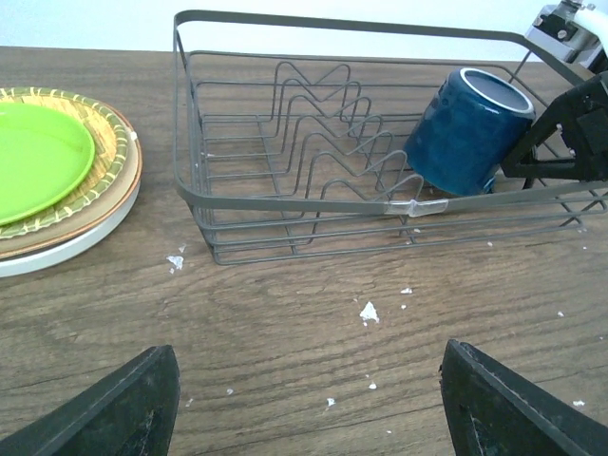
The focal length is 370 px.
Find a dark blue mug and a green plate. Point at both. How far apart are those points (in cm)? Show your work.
Dark blue mug: at (473, 121), depth ≈ 30.1 cm
Green plate: at (47, 149), depth ≈ 30.9 cm
Difference across the image ≈ 35.4 cm
Depth difference = 30.9 − 30.1 = 0.8 cm
Total distance = √(difference across the image² + depth difference²) = √(35.4² + 0.8²) = 35.4 cm
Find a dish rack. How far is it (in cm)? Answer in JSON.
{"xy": [292, 170], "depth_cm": 40.1}
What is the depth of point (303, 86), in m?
0.472
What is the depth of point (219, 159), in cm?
39.5
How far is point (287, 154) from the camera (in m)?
0.417
